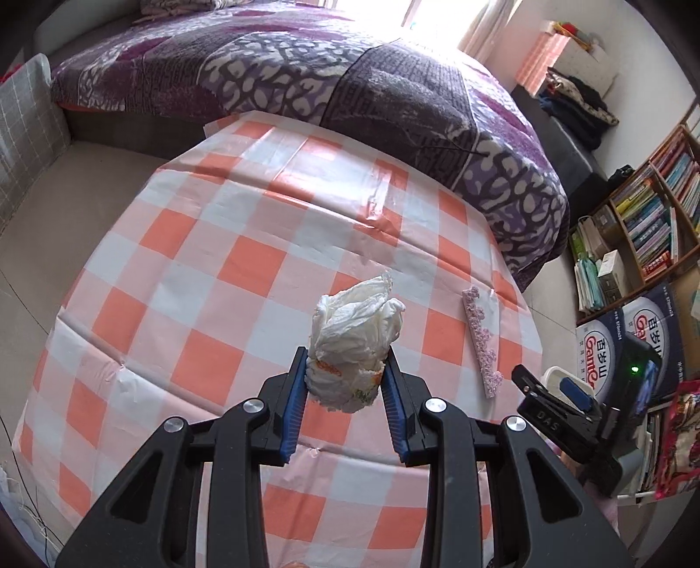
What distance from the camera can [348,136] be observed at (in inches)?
15.82

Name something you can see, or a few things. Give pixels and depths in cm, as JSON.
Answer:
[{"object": "orange-and-white checked tablecloth", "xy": [210, 306], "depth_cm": 23.6}, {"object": "purple patterned cover", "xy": [393, 88], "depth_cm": 36.9}]

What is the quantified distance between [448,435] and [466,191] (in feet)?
1.558

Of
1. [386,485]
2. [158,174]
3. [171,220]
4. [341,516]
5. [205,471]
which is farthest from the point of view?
[158,174]

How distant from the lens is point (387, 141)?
0.408m

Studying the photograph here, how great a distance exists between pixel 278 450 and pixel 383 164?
0.410m

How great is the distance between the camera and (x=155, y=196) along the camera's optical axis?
264mm

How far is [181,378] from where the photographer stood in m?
0.202

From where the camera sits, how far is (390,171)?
1.254 ft

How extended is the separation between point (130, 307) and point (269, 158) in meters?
0.254

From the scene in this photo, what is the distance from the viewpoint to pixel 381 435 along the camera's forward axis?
0.229 m

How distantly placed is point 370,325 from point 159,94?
68.2cm

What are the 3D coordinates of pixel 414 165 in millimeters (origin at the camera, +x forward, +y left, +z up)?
(431, -123, 219)

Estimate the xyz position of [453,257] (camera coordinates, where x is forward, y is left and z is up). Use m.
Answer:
(0.338, -0.146, 0.043)

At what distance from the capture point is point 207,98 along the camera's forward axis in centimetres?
38.9

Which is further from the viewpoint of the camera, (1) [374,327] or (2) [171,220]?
(2) [171,220]

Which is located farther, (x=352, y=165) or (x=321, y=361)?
(x=352, y=165)

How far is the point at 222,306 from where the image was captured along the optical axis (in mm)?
240
